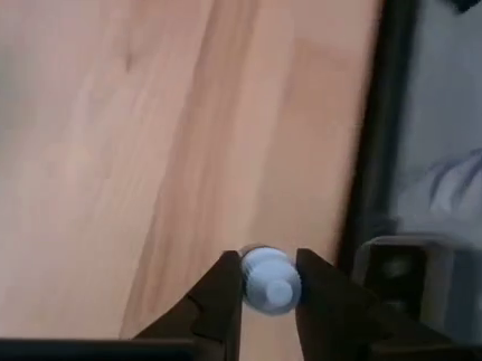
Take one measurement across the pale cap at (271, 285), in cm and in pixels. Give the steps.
True size ~ 1.7 cm
Endpoints: (269, 247), (274, 314)
Size in pixels = sqrt((274 - 269)**2 + (314 - 247)**2) = 67 px
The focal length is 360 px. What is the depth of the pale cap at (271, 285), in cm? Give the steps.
Distance = focal length * true size / size in pixels = 360 * 1.7 / 67 = 9.1 cm
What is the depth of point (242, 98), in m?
0.19
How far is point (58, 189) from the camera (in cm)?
15.6
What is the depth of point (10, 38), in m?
0.16
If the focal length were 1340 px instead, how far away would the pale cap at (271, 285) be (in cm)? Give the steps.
Distance = focal length * true size / size in pixels = 1340 * 1.7 / 67 = 34.0 cm
